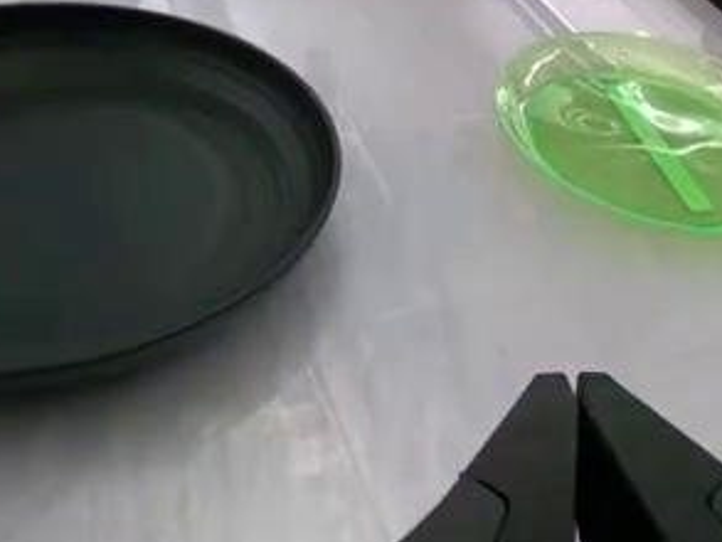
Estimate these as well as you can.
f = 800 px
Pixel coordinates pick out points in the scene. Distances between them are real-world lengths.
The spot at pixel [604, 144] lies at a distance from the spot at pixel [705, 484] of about 32.1 centimetres.
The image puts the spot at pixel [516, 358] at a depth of 27.4 centimetres.
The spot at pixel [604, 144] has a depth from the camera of 36.8 centimetres.
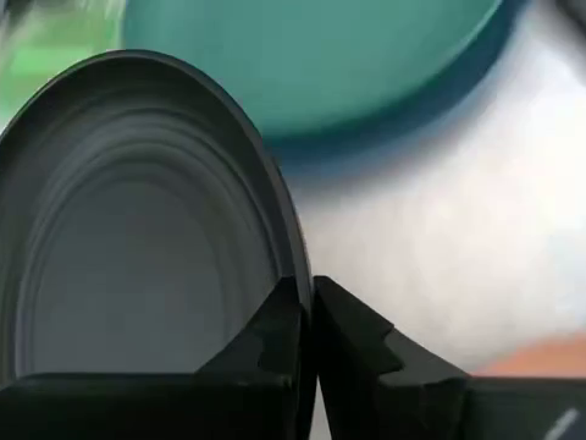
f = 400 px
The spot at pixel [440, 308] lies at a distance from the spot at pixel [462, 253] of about 3.0 centimetres.
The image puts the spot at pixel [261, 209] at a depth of 12.2 centimetres.
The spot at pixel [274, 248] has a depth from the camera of 12.0 centimetres.
